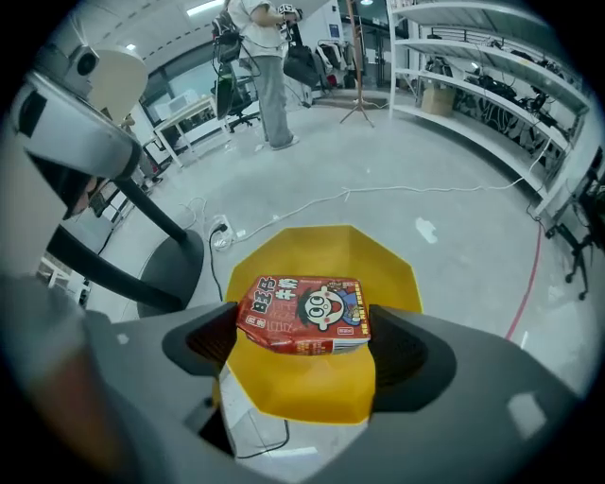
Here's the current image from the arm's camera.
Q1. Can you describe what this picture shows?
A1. A gripper holds a red packet with a cartoon face above a yellow container, with a person, shelves and a pale floor in the background.

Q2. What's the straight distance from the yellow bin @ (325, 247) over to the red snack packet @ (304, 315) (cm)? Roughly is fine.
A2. About 13 cm.

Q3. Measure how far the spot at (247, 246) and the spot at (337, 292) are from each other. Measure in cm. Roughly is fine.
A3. About 52 cm.

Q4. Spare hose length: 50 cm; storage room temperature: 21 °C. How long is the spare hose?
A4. The spare hose is 50 cm long.

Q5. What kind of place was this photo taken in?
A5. An indoor workshop or lab

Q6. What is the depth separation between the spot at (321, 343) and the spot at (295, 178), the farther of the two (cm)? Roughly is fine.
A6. About 69 cm.

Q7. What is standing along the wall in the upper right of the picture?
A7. It is a white shelving unit with dark equipment and cables on it.

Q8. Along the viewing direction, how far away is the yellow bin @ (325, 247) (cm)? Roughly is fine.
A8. About 22 cm.

